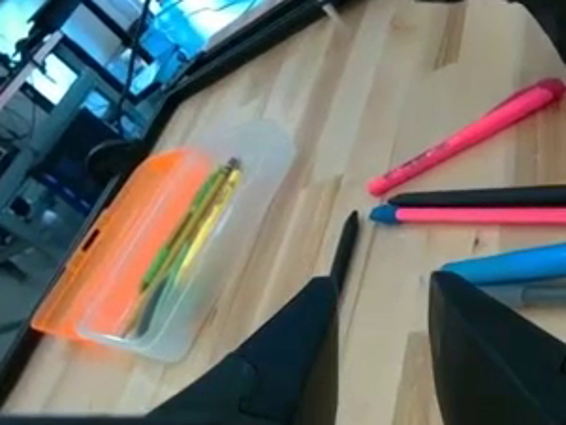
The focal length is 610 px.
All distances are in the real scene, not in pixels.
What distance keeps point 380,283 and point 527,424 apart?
0.286m

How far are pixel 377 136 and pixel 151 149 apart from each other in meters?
0.457

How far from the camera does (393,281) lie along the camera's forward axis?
340 mm

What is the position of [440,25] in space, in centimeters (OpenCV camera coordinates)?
(13.0, -15.4, 48.8)

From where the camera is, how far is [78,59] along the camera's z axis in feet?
12.445

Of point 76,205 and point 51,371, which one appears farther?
point 76,205

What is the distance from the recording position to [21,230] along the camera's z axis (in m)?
3.556

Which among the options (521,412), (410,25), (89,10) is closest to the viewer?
(521,412)

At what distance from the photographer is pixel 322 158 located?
486 millimetres

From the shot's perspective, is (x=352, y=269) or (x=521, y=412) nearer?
(x=521, y=412)

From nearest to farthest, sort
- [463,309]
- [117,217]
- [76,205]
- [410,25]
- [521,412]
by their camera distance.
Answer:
[521,412], [463,309], [410,25], [117,217], [76,205]

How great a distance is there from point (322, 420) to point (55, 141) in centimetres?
377.0

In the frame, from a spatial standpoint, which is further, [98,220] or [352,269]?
[98,220]

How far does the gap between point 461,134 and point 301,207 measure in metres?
0.143

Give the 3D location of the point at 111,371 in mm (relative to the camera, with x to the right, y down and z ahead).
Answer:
(-138, 130, 513)

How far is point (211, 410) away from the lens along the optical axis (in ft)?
0.203

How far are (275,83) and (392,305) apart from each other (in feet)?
1.307

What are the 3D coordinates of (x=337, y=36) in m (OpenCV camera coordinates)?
(0.058, -0.184, 0.630)

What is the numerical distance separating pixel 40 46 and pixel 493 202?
12.564 feet

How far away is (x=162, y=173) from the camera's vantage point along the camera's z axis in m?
0.642

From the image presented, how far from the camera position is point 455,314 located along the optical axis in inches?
3.37

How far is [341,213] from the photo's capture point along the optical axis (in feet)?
1.375

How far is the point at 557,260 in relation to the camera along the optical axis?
256 millimetres
